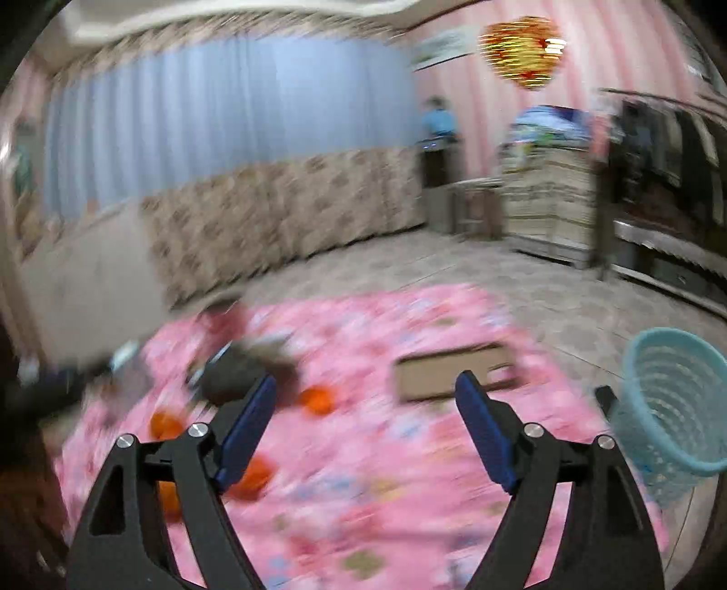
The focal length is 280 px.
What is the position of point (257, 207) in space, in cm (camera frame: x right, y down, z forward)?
(-90.1, -76.5, 215.7)

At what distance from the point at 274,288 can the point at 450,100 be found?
8.523 ft

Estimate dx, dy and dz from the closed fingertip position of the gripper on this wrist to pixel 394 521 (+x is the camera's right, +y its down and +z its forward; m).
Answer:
(0.020, 0.125, 0.025)

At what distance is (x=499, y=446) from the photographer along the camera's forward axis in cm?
6.8

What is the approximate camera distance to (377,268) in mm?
2070

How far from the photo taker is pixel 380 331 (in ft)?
1.334

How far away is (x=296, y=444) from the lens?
24.1 cm

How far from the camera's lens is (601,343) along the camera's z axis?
2.924 ft

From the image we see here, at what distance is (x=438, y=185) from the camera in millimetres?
2684

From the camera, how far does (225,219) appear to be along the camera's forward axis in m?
2.041

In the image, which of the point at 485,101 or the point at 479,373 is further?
the point at 485,101

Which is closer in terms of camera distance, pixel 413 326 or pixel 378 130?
pixel 413 326

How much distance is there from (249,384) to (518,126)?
2.342m

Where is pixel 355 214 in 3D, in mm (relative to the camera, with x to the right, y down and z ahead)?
(-97, -838, 2715)

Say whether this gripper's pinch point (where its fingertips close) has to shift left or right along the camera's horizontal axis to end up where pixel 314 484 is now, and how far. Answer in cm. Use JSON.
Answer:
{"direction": "left", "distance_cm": 4.3}

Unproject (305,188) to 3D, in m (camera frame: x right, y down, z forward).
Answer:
(-0.539, -0.996, 2.358)

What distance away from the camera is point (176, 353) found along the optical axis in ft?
1.376

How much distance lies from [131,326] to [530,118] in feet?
10.374

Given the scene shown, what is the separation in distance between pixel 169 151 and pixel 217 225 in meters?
0.785

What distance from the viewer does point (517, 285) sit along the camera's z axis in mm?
1505

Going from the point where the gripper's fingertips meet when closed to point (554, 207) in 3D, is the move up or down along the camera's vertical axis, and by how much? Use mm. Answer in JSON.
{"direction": "up", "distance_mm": 684}

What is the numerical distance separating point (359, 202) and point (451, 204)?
36.40 inches

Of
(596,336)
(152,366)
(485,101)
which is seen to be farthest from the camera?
(485,101)

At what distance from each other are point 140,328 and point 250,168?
151.1cm

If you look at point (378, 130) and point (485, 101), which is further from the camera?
point (378, 130)

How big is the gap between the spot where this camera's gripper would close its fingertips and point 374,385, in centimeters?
19.0

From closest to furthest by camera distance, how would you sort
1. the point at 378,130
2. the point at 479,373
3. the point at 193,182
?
the point at 479,373 < the point at 193,182 < the point at 378,130
